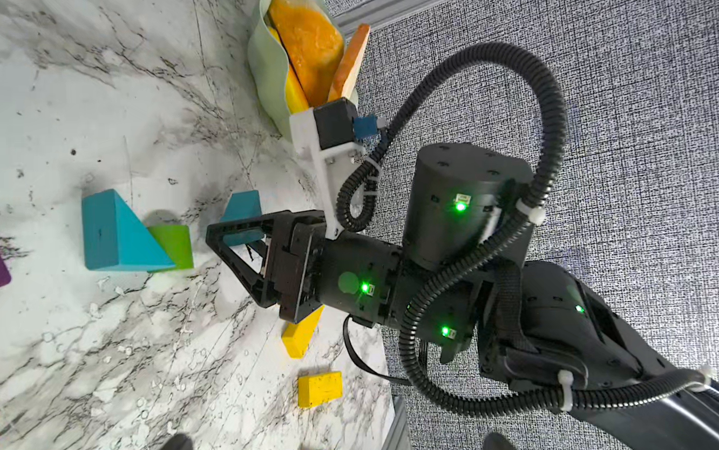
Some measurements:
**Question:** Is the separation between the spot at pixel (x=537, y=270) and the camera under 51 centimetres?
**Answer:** Yes

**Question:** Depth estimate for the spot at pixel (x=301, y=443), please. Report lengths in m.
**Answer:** Approx. 0.376 metres

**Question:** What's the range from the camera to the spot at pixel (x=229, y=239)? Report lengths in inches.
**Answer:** Approx. 9.9 inches

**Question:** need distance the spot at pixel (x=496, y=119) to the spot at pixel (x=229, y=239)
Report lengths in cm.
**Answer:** Approx. 54.4 centimetres

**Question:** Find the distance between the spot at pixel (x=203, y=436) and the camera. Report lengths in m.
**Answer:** Approx. 0.253 metres

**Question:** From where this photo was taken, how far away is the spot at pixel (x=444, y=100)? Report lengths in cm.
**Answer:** Approx. 67.4 centimetres

